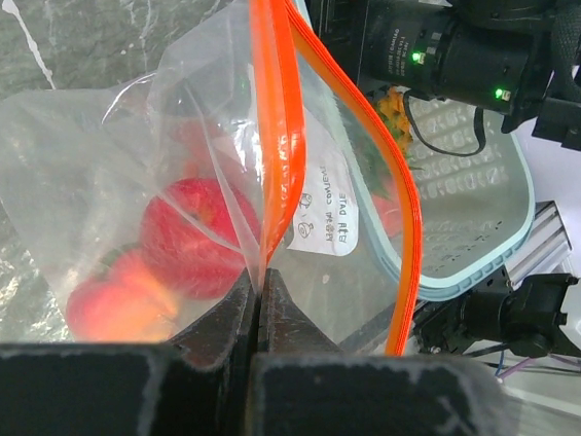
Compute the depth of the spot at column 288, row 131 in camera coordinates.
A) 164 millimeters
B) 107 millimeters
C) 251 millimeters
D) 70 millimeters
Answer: B)
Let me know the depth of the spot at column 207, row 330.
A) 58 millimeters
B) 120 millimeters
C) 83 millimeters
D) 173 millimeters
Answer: C)
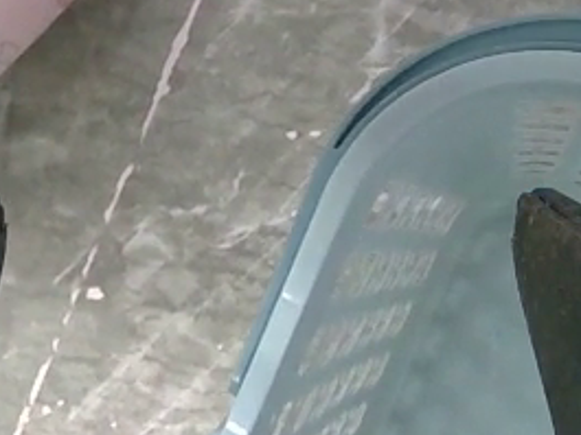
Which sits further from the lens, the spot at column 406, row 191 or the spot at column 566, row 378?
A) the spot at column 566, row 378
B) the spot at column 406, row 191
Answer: B)
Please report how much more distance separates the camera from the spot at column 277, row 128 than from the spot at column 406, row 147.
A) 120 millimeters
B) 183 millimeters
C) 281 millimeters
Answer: B)
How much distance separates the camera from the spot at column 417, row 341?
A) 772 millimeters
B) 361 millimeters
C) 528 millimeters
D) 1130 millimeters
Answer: B)
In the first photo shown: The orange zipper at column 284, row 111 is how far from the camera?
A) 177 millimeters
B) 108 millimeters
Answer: B)
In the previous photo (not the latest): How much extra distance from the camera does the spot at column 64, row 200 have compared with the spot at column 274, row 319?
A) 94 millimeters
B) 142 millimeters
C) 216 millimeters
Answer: C)
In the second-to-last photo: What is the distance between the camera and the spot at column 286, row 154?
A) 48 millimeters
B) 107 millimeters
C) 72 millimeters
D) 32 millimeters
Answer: B)
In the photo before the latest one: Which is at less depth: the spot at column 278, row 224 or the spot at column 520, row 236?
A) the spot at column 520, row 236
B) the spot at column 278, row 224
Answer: B)
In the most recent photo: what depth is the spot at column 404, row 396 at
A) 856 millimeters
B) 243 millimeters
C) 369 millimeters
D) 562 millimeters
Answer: C)
